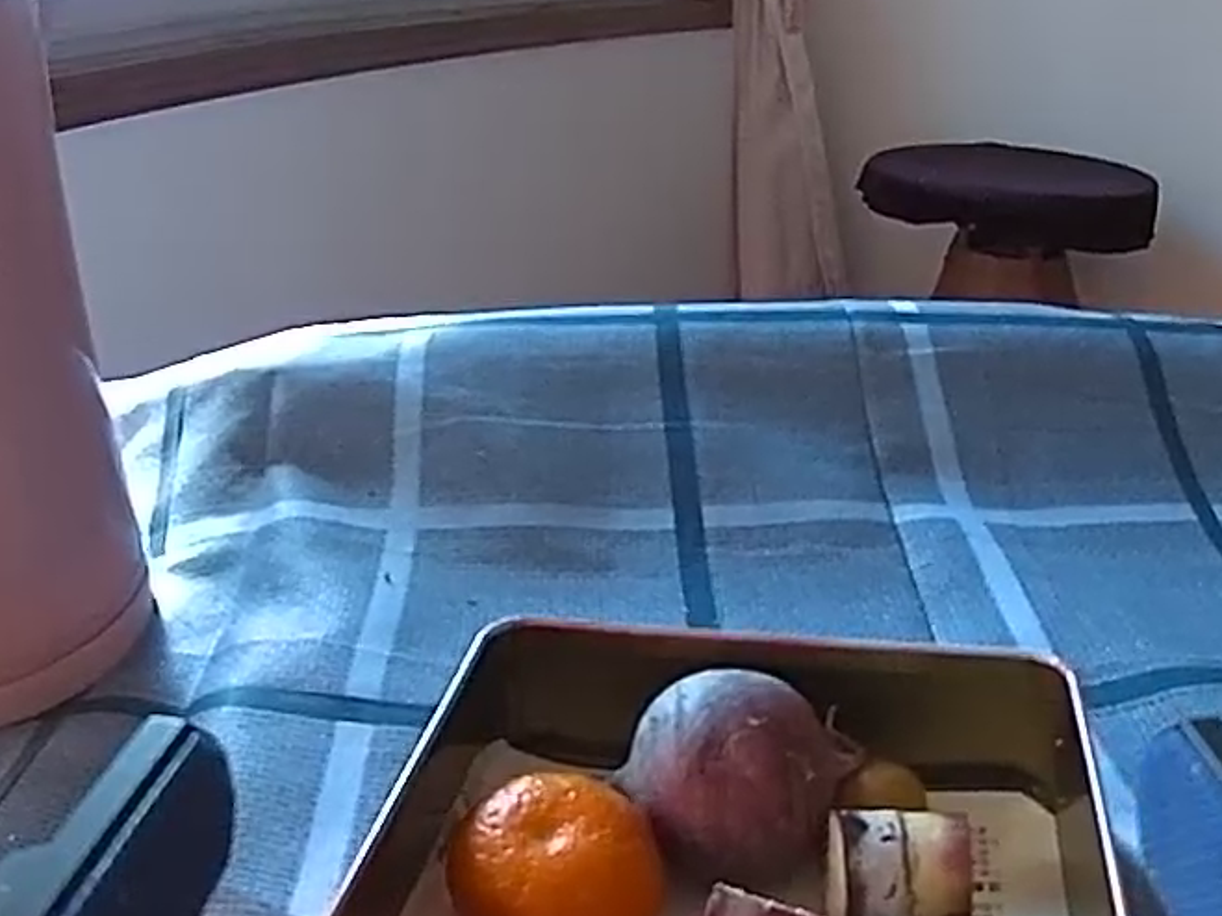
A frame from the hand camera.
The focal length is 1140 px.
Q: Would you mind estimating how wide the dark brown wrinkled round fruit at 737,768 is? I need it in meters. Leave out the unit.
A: 0.047
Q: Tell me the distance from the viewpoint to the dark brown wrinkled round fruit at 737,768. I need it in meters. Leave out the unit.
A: 0.238
